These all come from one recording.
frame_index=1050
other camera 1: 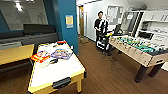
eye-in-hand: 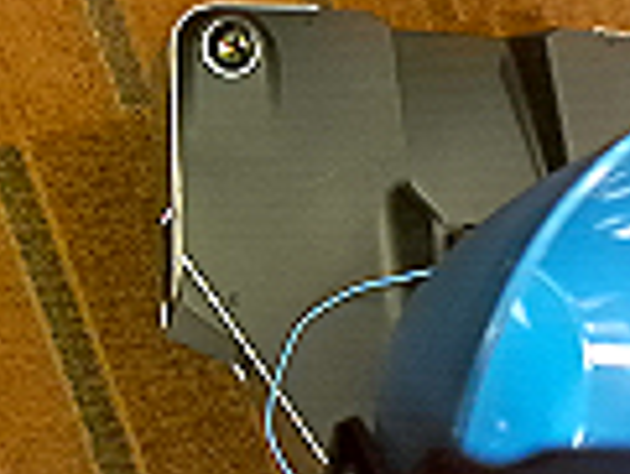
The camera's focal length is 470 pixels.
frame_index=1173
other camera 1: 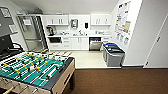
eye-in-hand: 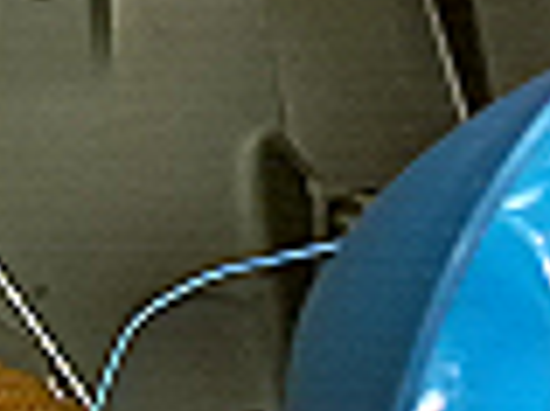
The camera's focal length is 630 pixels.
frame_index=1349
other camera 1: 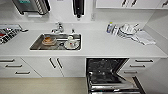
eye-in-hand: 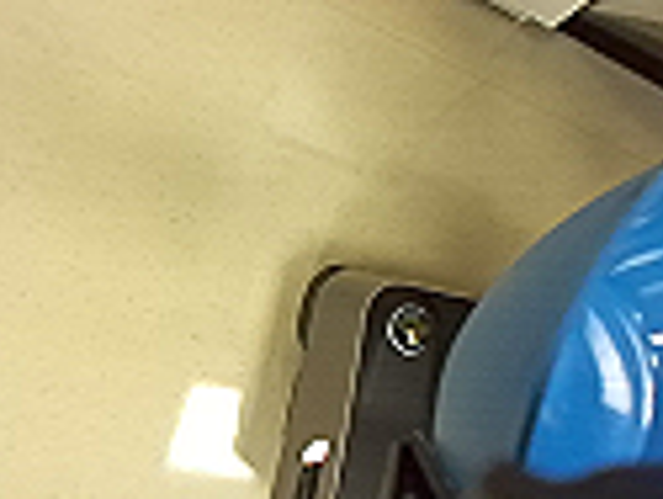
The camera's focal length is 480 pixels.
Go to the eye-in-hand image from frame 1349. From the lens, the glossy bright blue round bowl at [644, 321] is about 7.0 inches away.
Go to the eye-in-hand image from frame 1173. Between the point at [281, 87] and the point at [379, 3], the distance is 5.5 inches.
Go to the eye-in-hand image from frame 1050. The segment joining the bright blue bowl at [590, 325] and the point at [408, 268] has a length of 11.2 inches.
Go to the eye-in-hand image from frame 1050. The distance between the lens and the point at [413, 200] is 18.5 inches.
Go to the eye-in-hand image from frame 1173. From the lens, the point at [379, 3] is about 23.3 inches away.
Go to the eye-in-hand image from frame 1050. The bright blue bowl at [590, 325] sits 6.7 inches from the camera.
